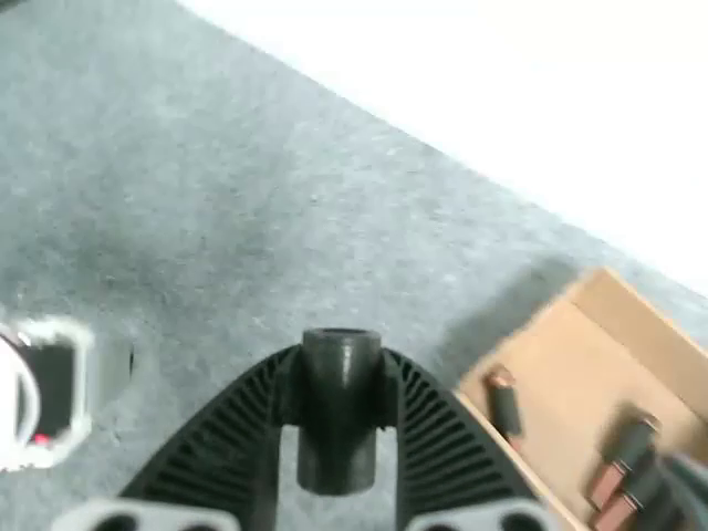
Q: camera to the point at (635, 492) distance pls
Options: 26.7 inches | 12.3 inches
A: 12.3 inches
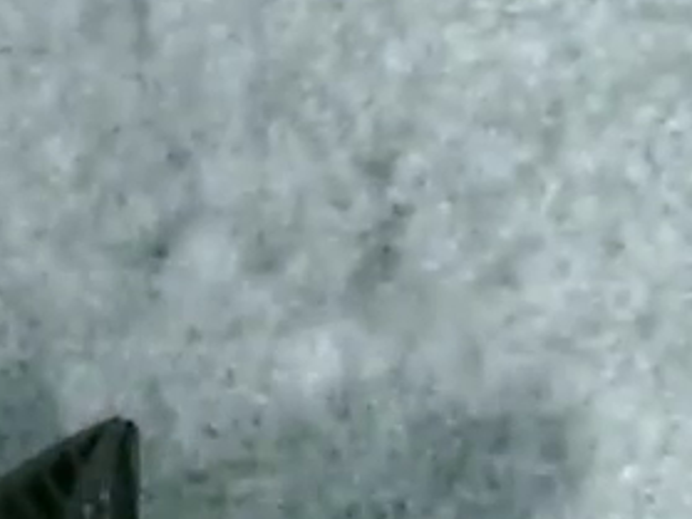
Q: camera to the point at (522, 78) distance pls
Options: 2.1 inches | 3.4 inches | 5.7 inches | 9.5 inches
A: 5.7 inches
